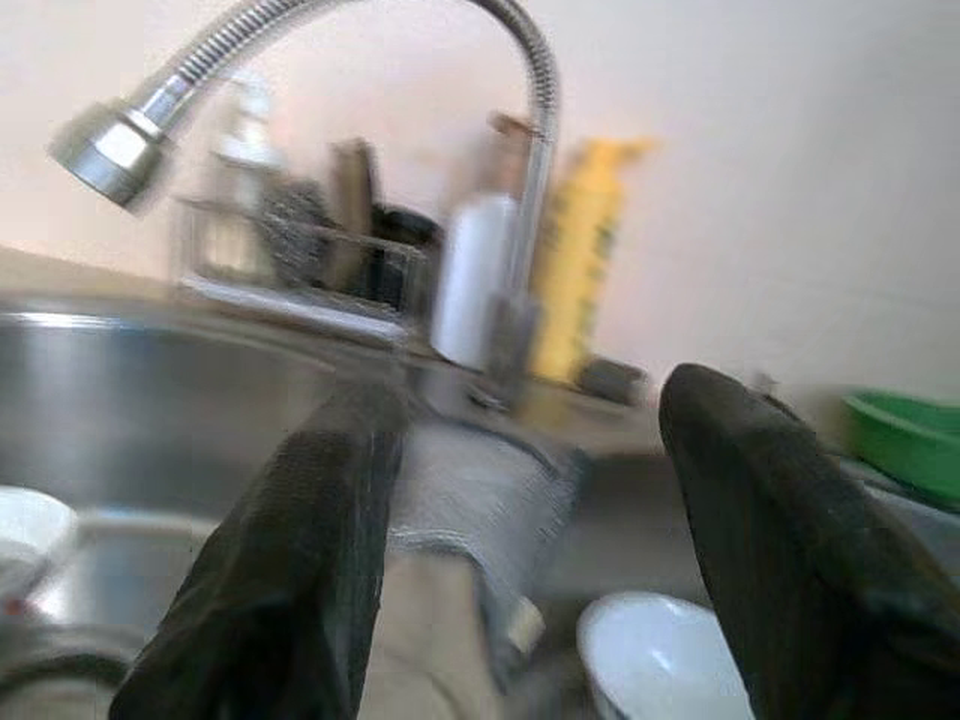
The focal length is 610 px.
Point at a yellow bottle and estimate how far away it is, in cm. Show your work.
Position in the image: (575, 248)
Opposite edges: (540, 375), (611, 141)
Size in pixels = √((611 − 540)² + (375 − 141)²) = 245 px
Actual size ≈ 19.6 cm
Depth = focal length × actual size / size in pixels = 610 × 19.6 / 245 = 48.8 cm
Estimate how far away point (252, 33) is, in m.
0.299
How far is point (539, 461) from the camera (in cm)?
34.4
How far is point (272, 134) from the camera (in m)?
0.525
